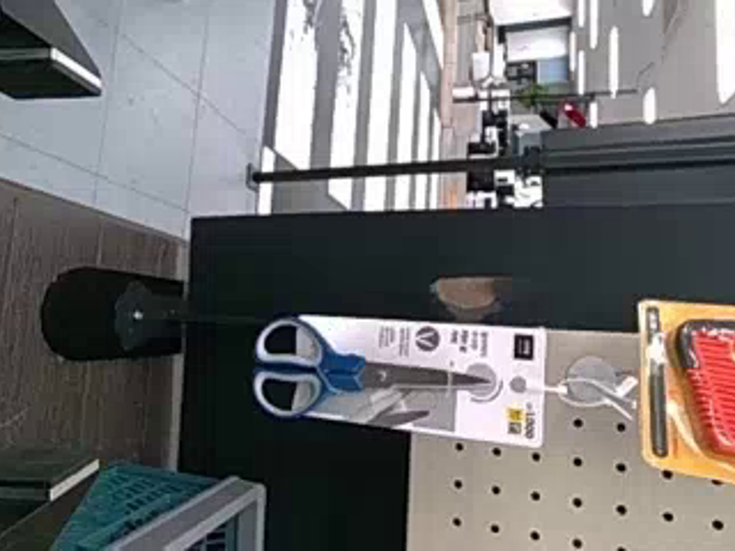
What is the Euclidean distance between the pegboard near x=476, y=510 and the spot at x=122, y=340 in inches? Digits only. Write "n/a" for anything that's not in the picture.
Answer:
13.4
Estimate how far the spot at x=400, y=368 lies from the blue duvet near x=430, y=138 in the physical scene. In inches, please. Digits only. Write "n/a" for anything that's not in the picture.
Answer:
n/a
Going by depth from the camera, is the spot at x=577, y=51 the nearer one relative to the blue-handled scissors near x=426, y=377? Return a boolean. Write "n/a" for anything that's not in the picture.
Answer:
false
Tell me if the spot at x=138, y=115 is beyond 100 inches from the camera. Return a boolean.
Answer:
false
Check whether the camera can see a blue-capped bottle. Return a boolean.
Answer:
false
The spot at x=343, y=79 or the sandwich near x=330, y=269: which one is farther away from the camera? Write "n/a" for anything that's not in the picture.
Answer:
n/a
